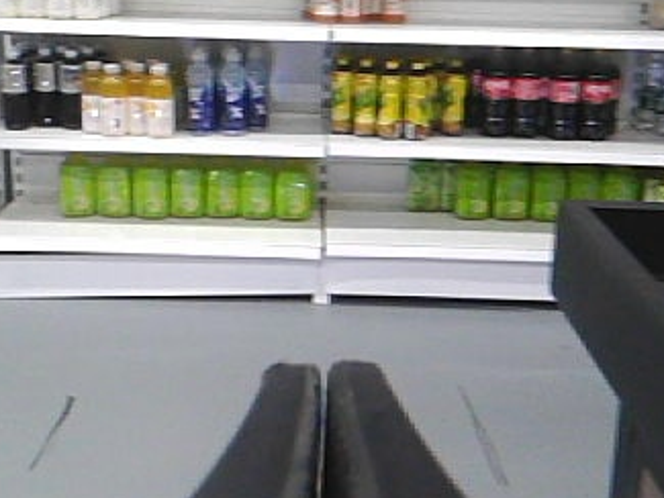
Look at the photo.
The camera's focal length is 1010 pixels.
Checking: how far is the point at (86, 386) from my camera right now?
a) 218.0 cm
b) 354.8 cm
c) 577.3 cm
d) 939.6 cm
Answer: a) 218.0 cm
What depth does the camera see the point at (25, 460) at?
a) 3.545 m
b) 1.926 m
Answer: b) 1.926 m
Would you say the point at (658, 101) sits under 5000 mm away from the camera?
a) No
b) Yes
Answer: b) Yes
